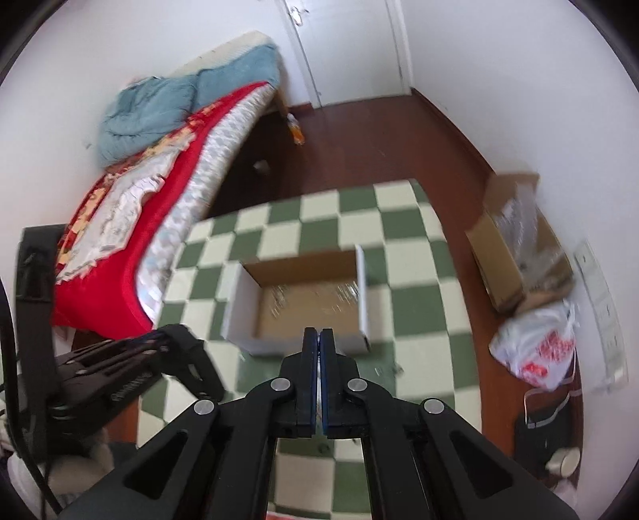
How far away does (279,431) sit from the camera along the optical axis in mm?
63

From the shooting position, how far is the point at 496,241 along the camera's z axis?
0.62 meters

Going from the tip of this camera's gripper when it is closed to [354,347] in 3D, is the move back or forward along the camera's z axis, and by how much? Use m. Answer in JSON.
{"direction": "forward", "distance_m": 0.166}

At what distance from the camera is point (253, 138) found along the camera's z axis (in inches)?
73.73

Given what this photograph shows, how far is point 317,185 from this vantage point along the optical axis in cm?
125.8

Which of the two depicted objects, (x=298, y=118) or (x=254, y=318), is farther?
(x=298, y=118)

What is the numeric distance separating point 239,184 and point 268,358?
4.612ft

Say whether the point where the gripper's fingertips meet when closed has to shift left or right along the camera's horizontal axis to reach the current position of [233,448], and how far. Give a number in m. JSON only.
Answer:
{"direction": "left", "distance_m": 0.022}

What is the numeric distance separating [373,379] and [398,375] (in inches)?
1.30

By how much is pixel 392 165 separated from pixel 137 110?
81.55 inches

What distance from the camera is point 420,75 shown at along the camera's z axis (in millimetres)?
1410

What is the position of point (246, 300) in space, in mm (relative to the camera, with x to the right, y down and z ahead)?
(-109, 44, 362)

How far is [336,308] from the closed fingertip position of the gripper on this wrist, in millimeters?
231

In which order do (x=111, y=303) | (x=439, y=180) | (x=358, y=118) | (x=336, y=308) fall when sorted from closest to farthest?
(x=336, y=308)
(x=111, y=303)
(x=439, y=180)
(x=358, y=118)

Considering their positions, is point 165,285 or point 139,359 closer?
point 139,359

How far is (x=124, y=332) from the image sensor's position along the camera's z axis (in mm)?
636

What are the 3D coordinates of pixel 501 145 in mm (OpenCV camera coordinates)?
(824, -568, 767)

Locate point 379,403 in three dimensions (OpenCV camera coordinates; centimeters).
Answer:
(1.9, 4.0, 6.6)

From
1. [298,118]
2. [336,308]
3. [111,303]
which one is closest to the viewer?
[336,308]

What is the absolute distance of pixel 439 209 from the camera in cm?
97.5

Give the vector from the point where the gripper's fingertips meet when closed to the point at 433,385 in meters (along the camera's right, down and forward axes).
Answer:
(0.145, 0.108, 0.134)

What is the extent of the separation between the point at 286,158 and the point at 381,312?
146.1cm

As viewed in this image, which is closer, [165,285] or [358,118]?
[165,285]

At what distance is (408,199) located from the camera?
1.438ft

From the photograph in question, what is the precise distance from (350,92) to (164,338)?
242.7cm

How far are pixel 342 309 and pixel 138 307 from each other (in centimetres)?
50.0

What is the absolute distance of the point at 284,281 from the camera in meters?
0.40
